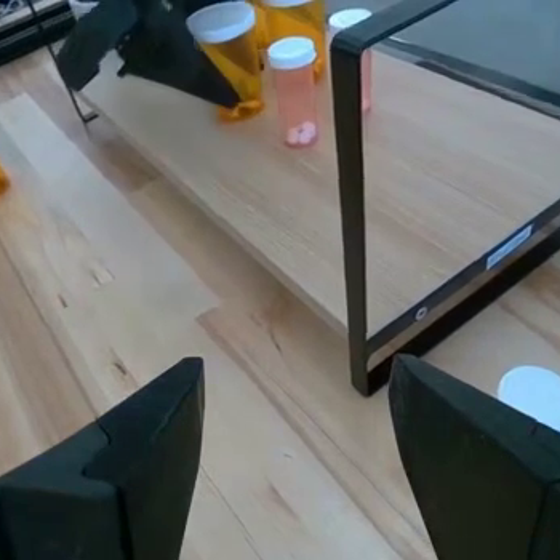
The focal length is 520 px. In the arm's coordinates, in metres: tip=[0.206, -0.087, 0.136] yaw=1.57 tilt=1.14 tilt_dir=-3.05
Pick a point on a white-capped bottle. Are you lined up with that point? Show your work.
White-capped bottle: pixel (536, 397)
Going straight down, the gripper lands: below the picture
Offset right in the picture ≈ 0.076 m
Offset up in the picture ≈ 0.040 m
Picture right, in the arm's axes = (cos(yaw), sin(yaw)) = (cos(1.57), sin(1.57)) = (0.001, 1.000)
Picture up, in the arm's axes = (-sin(yaw), cos(yaw)) = (-1.000, 0.001)
Move = offset right * picture right + offset up * picture up = 0.076 * (0.001, 1.000) + 0.040 * (-1.000, 0.001) = (-0.040, 0.076) m
Goal = tip + move = (0.206, -0.087) + (-0.040, 0.076) = (0.166, -0.011) m
Length of the move = sqrt((-0.040)^2 + 0.076^2) = 0.086 m
Lined up (within 0.02 m)? 0.086 >= 0.02, so no
